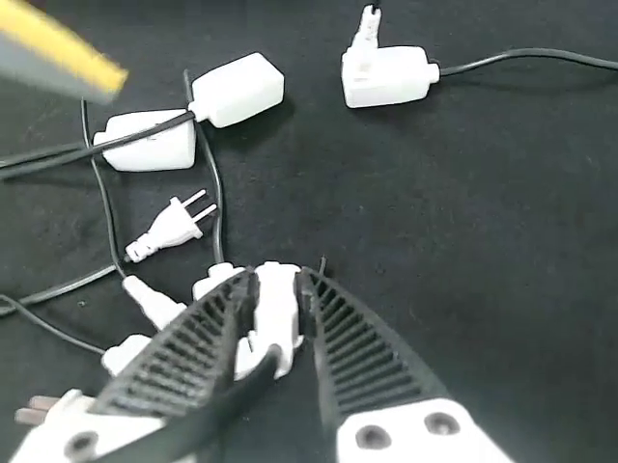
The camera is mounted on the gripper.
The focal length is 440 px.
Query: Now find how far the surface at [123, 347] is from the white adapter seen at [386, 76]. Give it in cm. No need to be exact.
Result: approx. 20 cm
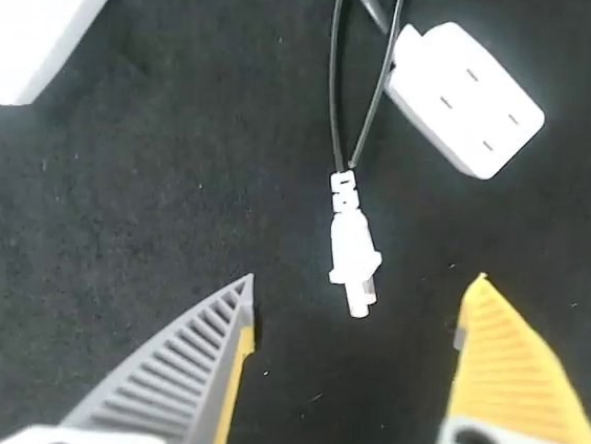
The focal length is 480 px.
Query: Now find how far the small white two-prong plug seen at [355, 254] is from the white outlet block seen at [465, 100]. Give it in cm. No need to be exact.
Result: approx. 6 cm
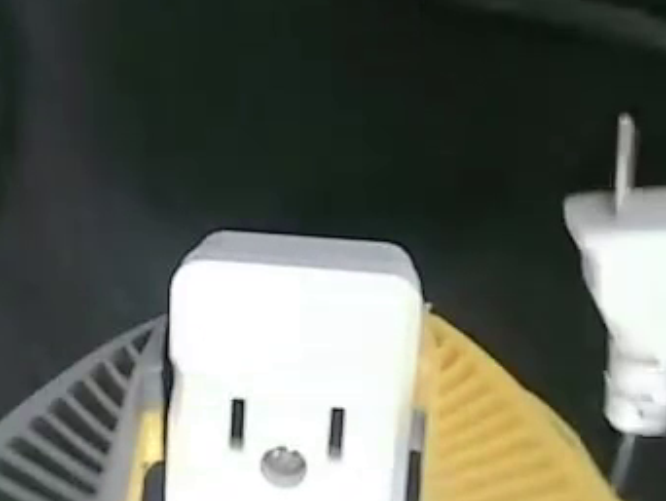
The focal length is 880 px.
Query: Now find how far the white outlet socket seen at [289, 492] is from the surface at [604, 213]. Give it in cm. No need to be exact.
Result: approx. 6 cm
